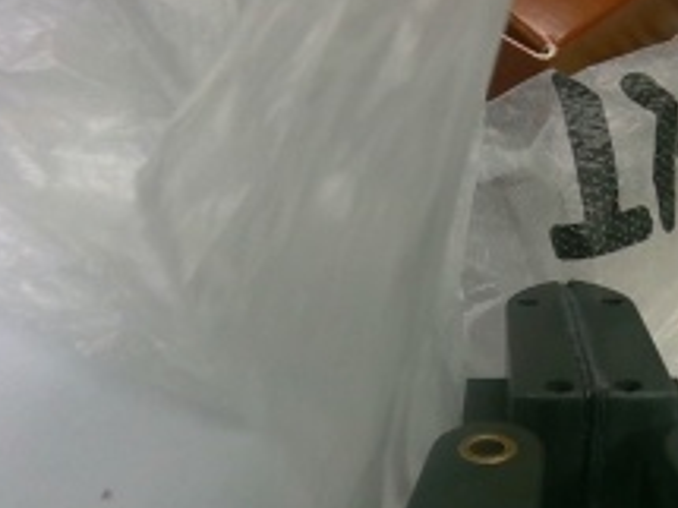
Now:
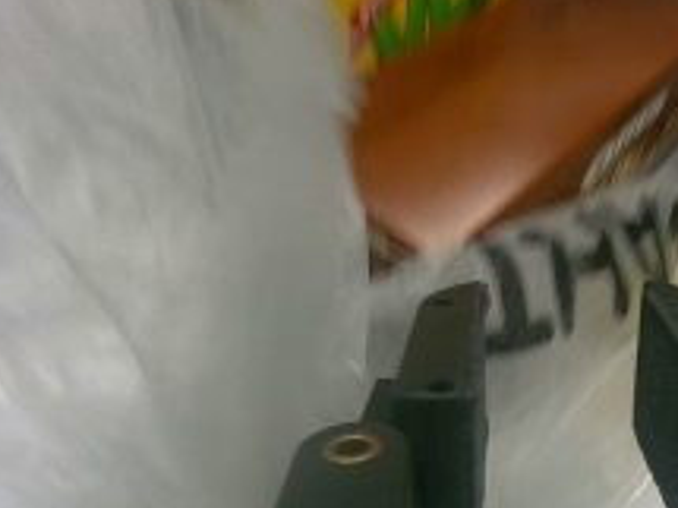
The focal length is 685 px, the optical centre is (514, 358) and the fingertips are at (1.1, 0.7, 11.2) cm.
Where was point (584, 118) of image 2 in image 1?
out of view
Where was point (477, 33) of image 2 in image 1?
out of view
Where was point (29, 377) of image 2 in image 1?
[4, 160]
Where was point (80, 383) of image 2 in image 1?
[65, 173]
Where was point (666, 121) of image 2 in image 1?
out of view
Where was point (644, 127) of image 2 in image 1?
out of view
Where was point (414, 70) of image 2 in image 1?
out of view
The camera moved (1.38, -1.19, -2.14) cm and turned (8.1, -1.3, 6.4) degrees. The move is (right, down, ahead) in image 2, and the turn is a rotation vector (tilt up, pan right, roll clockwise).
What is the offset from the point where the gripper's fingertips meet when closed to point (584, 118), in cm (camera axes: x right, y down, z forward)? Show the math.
Same point in image 1: out of view, so can't triangulate
Depth by eye ≈ 16.3 cm
Right of the camera = (x - centre x) * depth / focal length = (584 - 514) * 16.3 / 685 = 1.7 cm
Down from the camera = (y - centre y) * depth / focal length = (118 - 358) * 16.3 / 685 = -5.7 cm
From the fingertips = (right, down, depth) - fingertips = (1.7, -5.7, 16.3) - (1.1, 0.7, 11.2) = (0.6, -6.4, 5.1) cm
Between the fingers? no
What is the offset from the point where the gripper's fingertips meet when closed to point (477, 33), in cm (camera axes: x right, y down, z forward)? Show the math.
Same point in image 1: out of view, so can't triangulate
Depth by eye ≈ 17.5 cm
Right of the camera = (x - centre x) * depth / focal length = (477 - 514) * 17.5 / 685 = -0.9 cm
Down from the camera = (y - centre y) * depth / focal length = (33 - 358) * 17.5 / 685 = -8.3 cm
From the fingertips = (right, down, depth) - fingertips = (-0.9, -8.3, 17.5) - (1.1, 0.7, 11.2) = (-2.0, -9.0, 6.3) cm
Between the fingers? no
